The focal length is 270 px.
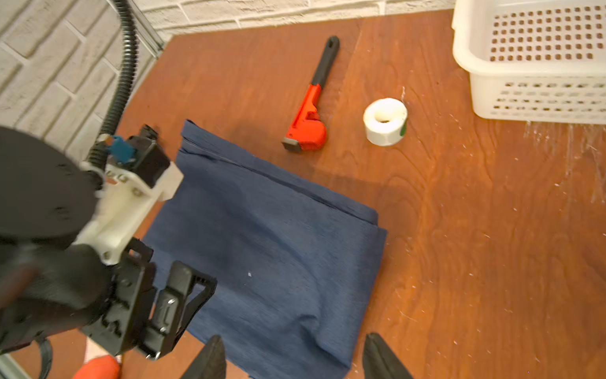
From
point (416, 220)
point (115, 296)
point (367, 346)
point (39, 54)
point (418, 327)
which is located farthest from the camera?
point (39, 54)

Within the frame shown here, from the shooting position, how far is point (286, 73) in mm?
495

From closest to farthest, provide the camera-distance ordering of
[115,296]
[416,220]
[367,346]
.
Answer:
[367,346] < [115,296] < [416,220]

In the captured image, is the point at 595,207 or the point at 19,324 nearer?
the point at 19,324

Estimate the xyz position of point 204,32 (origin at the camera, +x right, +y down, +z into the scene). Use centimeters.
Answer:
(-24.4, -35.9, 65.6)

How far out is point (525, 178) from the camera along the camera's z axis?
296 millimetres

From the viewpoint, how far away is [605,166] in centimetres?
28.0

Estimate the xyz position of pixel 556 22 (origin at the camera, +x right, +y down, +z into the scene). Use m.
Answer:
(0.331, -0.204, 0.364)

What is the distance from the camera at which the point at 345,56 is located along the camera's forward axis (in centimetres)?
46.7

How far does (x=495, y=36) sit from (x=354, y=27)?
0.725 feet

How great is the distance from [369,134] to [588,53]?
0.884ft

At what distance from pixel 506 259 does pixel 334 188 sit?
19.5 centimetres

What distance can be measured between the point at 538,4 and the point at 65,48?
89.1 centimetres

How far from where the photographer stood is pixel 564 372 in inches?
8.69

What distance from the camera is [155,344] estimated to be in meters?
0.203

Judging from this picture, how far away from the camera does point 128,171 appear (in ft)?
0.670

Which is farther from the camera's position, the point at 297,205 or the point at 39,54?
the point at 39,54

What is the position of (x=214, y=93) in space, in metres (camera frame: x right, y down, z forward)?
(-0.181, -0.181, 0.537)

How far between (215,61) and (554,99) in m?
0.570

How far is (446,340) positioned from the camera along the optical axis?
25.1 cm

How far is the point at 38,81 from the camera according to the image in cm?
55.7

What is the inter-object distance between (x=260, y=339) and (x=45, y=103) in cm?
67.9
